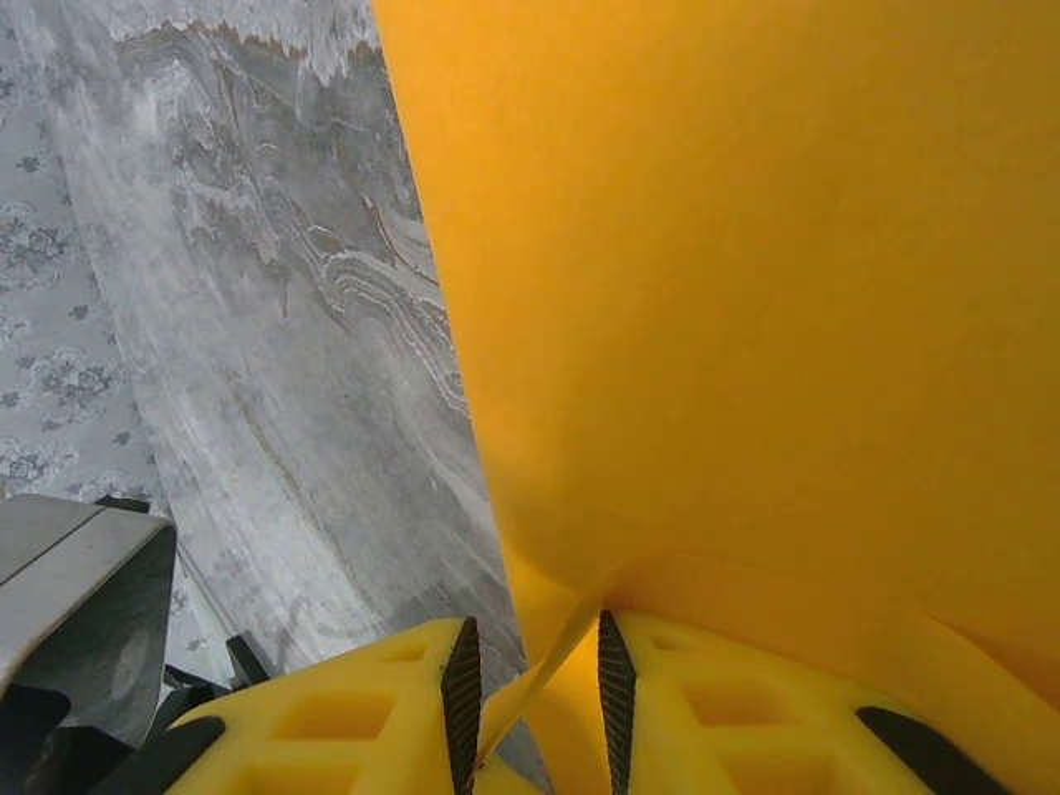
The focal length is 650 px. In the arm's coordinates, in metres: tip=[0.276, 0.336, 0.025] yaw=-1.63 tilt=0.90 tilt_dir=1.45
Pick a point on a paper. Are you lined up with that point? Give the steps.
Paper: pixel (746, 298)
Going straight down, the gripper lands at: (573, 622)
Error right in the image ≈ 0.021 m
Error up in the image ≈ 0.053 m
Image right, in the arm's axes = (cos(yaw), sin(yaw)) = (cos(-1.63), sin(-1.63)) = (-0.059, -0.998)
Image up, in the arm's axes = (-sin(yaw), cos(yaw)) = (0.998, -0.059)
Move = error right · image right + error up · image up = 0.021 · (-0.059, -0.998) + 0.053 · (0.998, -0.059) = (0.052, -0.024) m
Target = tip + move = (0.276, 0.336) + (0.052, -0.024) = (0.328, 0.312) m
Distance to move = √(0.052² + (-0.024)²) = 0.057 m
Lined up (within 0.02 m)? 0.057 ≥ 0.02, so no
